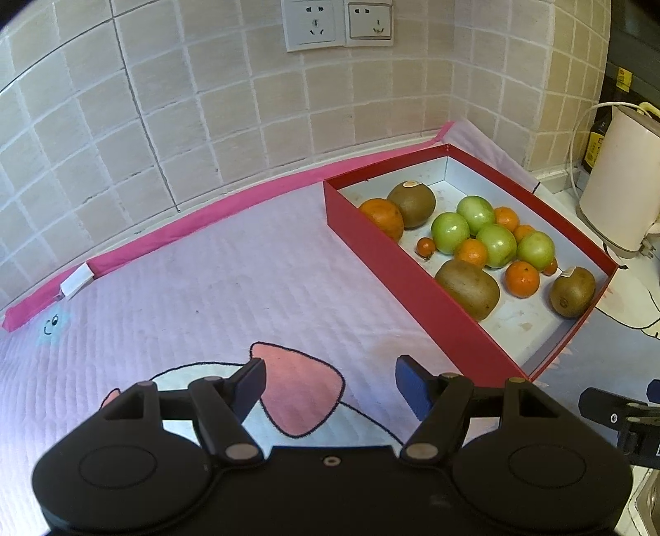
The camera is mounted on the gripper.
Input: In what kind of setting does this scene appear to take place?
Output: The scene appears to be a countertop covered with a cloth beside a tiled wall.
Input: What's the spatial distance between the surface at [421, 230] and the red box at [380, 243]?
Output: Approx. 111 mm
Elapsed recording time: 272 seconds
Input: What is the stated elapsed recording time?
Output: 272 seconds
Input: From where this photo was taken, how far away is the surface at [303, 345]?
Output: Approx. 288 mm
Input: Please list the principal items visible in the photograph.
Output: Fruit, a box, a cloth, wall sockets, a kettle-like appliance, a bottle and a black gripper.
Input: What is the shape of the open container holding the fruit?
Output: The container is rectangular.
